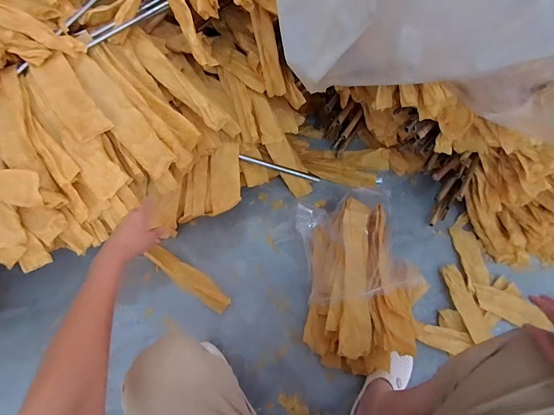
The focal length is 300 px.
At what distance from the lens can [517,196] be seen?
79.6 cm

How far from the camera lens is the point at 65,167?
60.4 cm

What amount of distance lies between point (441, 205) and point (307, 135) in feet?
1.601

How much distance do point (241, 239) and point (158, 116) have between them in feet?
1.413

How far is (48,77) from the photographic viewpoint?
624mm

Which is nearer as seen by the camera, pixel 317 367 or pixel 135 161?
pixel 135 161

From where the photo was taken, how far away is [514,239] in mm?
856

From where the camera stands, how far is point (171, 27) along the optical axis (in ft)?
2.625

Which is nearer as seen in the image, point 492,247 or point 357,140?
point 492,247

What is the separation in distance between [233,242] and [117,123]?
1.502 feet

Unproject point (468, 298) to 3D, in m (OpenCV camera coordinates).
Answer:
(0.524, 0.248, 0.815)

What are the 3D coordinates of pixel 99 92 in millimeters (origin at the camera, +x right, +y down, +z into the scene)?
(-380, -245, 637)

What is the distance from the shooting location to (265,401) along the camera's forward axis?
715 mm

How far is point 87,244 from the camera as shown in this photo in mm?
653

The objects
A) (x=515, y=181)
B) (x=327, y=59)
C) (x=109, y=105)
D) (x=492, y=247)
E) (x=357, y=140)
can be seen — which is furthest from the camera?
(x=357, y=140)

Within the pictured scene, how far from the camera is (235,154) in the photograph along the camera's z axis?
2.712ft

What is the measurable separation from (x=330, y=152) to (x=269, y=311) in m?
0.586

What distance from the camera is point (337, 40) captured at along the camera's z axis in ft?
1.693

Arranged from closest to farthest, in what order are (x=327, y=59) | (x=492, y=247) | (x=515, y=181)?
(x=327, y=59)
(x=515, y=181)
(x=492, y=247)

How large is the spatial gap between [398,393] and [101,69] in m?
0.933

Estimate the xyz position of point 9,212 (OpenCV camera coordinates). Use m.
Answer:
(-0.540, 0.009, 0.602)

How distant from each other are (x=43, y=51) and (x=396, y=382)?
3.470ft
